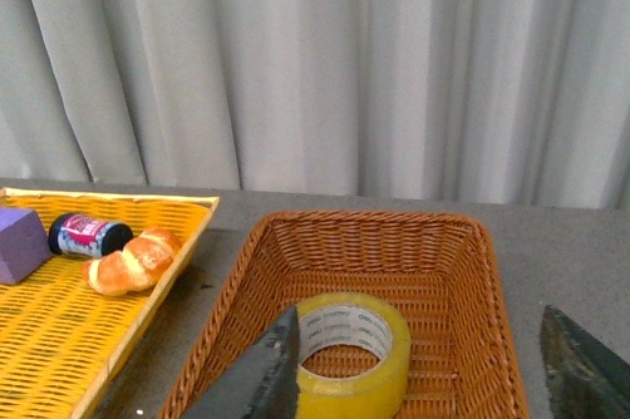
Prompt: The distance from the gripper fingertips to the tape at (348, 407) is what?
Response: 0.280 m

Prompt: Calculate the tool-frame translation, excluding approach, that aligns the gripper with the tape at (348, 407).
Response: left 0.024 m, then down 0.230 m

